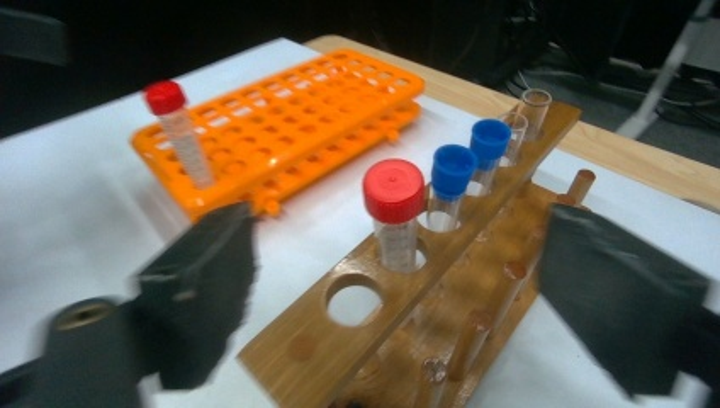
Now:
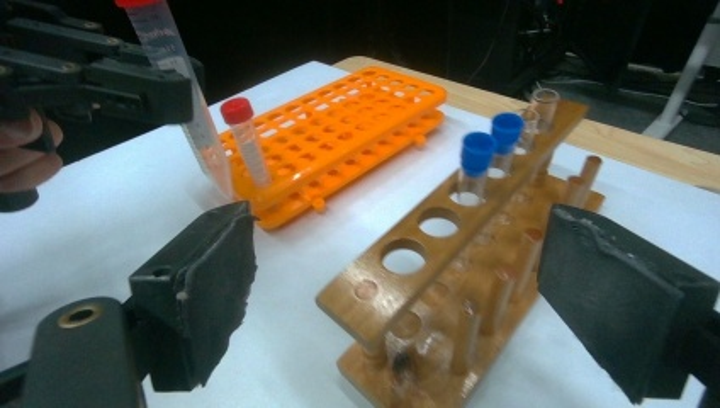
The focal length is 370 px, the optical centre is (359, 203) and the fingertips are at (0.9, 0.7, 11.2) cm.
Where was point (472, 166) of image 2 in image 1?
[446, 188]
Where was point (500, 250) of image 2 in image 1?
[475, 272]
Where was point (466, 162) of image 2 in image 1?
[438, 183]
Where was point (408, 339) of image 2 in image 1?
[365, 381]
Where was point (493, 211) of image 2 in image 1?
[469, 237]
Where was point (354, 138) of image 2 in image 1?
[318, 131]
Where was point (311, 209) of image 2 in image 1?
[264, 214]
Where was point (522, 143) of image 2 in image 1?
[507, 153]
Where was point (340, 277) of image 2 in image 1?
[270, 332]
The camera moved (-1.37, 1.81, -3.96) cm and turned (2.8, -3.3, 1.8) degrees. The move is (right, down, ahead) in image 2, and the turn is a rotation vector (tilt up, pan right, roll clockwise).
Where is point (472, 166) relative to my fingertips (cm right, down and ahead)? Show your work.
Same point in image 1: (446, 188)
Lens distortion: small
With the camera's turn undone = (446, 188) rotated by (-2.8, 3.3, -1.8) degrees = (468, 203)
Shift in y = 203 - 166 = 37 px
Pixels from centre = 203 - 203 = 0 px
Depth = (focal length × move down - pixels from centre × move ahead) / shift = (370 × 1.81 - 0 × (-3.96)) / 37 = (669.7 - 0) / 37 = 669.7 / 37 = 18.1 cm
Right of the camera = (x - centre x) × depth / focal length = (472 - 359) × 18.1 / 370 = 5.5 cm
Down from the camera = (y - centre y) × depth / focal length = (166 - 203) × 18.1 / 370 = -1.8 cm
Offset = (right, down, depth) - fingertips = (5.5, -1.8, 18.1) - (0.9, 0.7, 11.2) = (4.6, -2.5, 6.9) cm
Is that point where the fingertips would close? no
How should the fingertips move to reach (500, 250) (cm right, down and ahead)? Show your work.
Same point in image 1: (475, 272)
Lens distortion: small
With the camera's turn undone = (475, 272) rotated by (-2.8, 3.3, -1.8) degrees = (503, 288)
Shift in y = 288 - 250 = 38 px
Pixels from centre = 288 - 203 = 85 px
Depth = (focal length × move down - pixels from centre × move ahead) / shift = (370 × 1.81 - 85 × (-3.96)) / 38 = (669.7 - (-336.6)) / 38 = 1006.3 / 38 = 26.5 cm
Right of the camera = (x - centre x) × depth / focal length = (500 - 359) × 26.5 / 370 = 10.1 cm
Down from the camera = (y - centre y) × depth / focal length = (250 - 203) × 26.5 / 370 = 3.4 cm
Offset = (right, down, depth) - fingertips = (10.1, 3.4, 26.5) - (0.9, 0.7, 11.2) = (9.2, 2.7, 15.3) cm
Is that point where the fingertips would close? no
